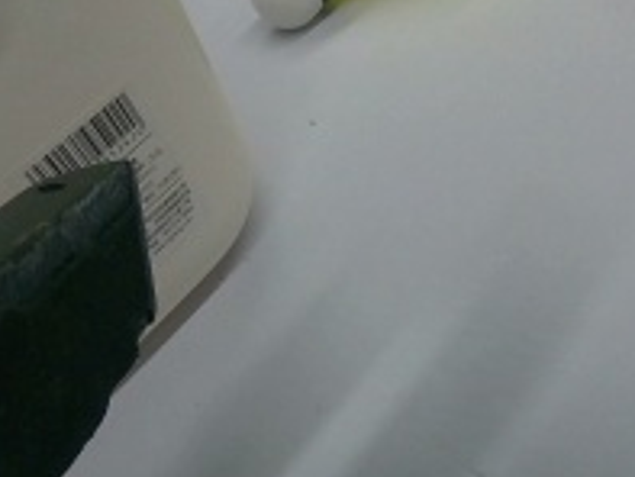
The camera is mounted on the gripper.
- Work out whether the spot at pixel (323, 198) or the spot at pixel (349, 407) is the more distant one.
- The spot at pixel (323, 198).
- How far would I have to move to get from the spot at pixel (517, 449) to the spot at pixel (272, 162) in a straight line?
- About 11.7 cm.
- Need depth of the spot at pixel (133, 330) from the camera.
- About 9.5 cm.
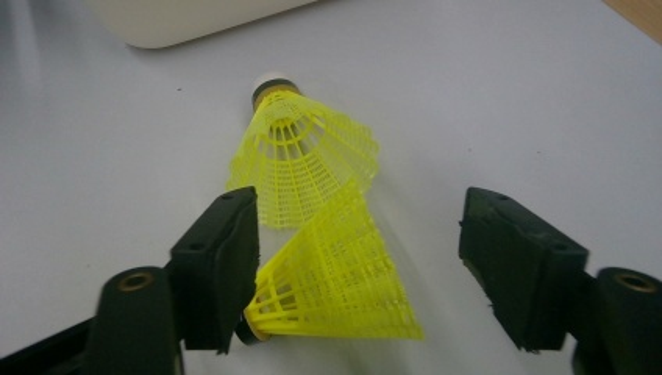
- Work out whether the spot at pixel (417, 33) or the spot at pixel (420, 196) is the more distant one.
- The spot at pixel (417, 33).
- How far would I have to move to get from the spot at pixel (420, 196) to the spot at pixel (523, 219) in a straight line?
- About 9.5 cm.
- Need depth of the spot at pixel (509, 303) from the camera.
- About 7.8 cm.
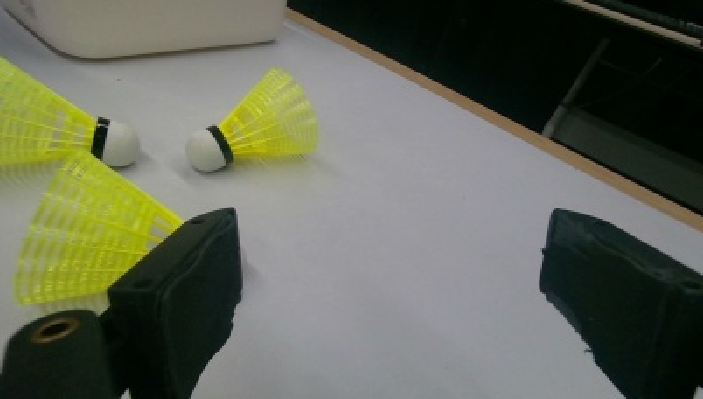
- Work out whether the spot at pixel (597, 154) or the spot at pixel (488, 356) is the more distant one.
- The spot at pixel (597, 154).
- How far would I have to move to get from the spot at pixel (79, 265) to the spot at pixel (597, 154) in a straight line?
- About 177.0 cm.
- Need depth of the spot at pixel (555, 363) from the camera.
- About 19.5 cm.
